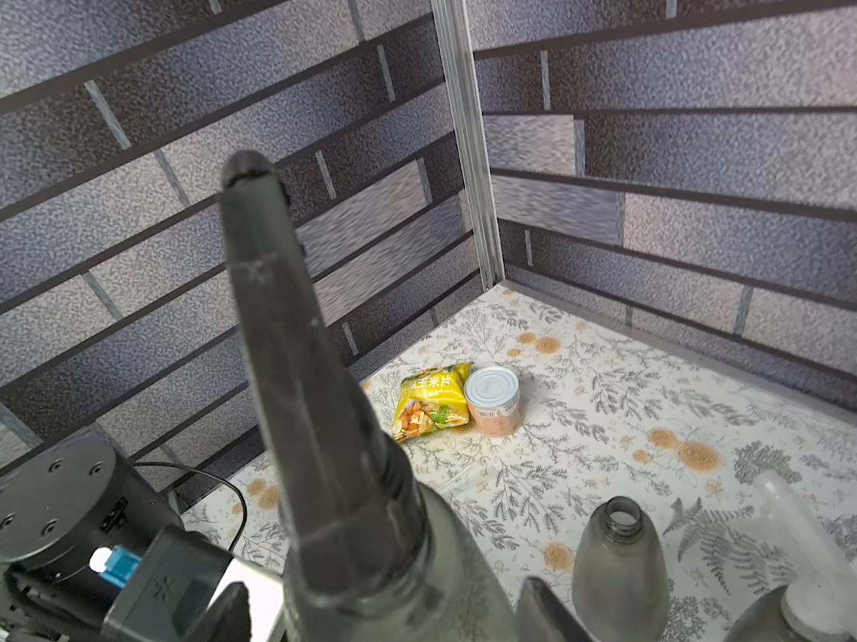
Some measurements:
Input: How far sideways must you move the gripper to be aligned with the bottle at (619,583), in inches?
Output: right by 7.6 inches
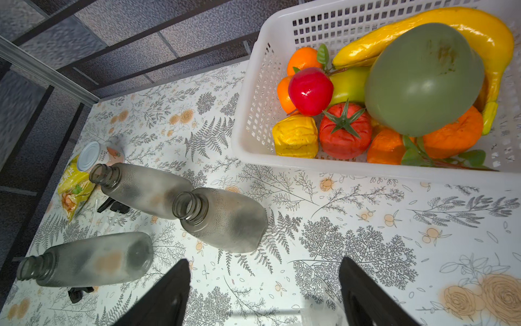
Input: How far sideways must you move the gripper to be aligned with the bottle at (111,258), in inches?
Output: left by 9.7 inches
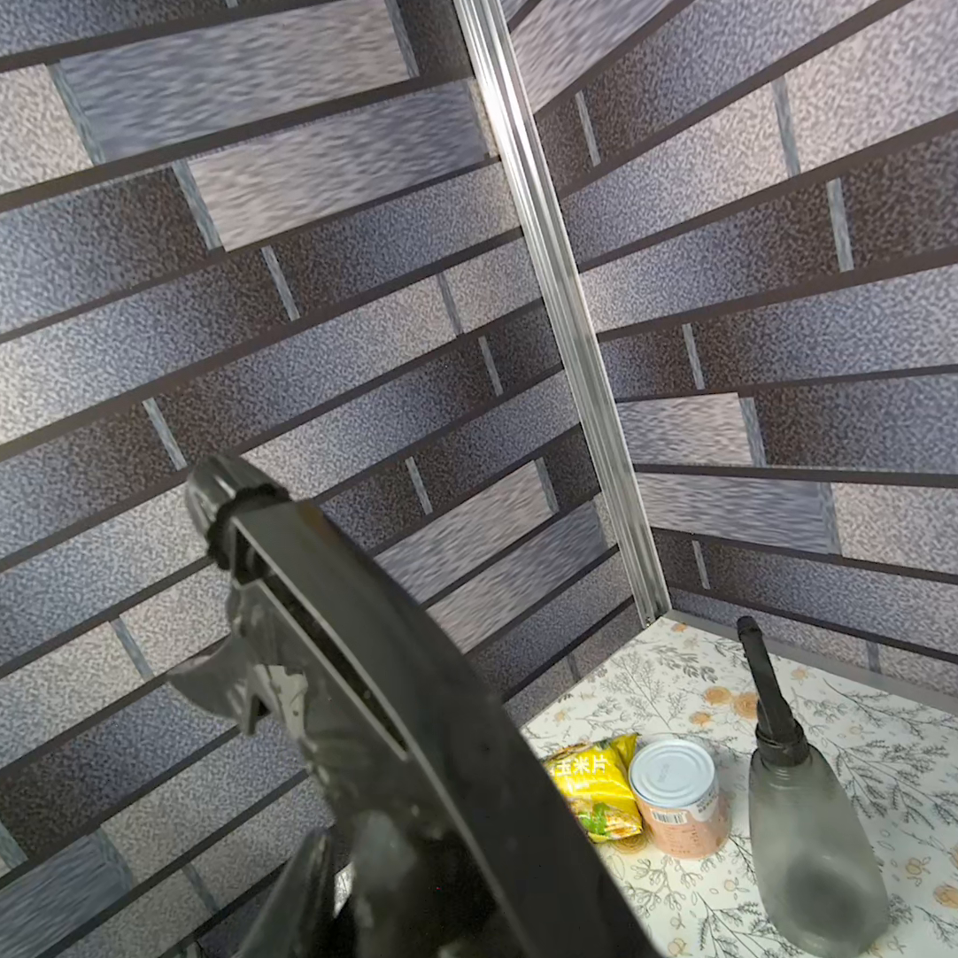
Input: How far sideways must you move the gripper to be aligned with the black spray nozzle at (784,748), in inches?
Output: right by 9.4 inches
